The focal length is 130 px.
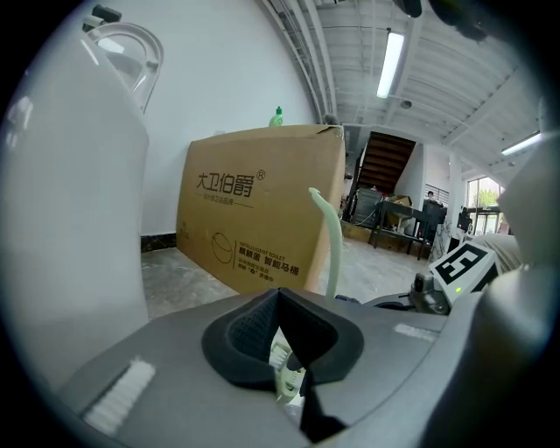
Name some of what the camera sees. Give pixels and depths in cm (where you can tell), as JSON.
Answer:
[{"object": "toilet brush", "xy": [332, 248]}, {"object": "cardboard box", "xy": [254, 210], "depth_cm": 43.3}]

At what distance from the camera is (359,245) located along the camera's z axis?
2015mm

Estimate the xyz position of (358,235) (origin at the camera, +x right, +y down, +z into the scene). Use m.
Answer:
(1.665, 0.271, 2.496)

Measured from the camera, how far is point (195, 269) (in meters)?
0.57

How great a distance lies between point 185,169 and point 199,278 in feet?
1.95

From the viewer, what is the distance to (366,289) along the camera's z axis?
678 millimetres

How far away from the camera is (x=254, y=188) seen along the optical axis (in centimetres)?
42.8

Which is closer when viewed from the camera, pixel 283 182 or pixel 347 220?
pixel 283 182

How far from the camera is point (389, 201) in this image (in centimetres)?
191.5

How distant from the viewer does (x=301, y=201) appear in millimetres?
371

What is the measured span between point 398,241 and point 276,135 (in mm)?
3008

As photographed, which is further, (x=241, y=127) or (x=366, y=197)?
(x=366, y=197)

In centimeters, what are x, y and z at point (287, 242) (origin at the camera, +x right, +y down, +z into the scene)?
(2.8, 6.1, 39.6)

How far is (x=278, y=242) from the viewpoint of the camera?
16.02 inches

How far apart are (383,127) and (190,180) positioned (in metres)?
3.63

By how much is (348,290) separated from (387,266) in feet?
3.00

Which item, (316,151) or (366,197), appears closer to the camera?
(316,151)

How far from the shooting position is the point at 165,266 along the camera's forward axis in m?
0.51
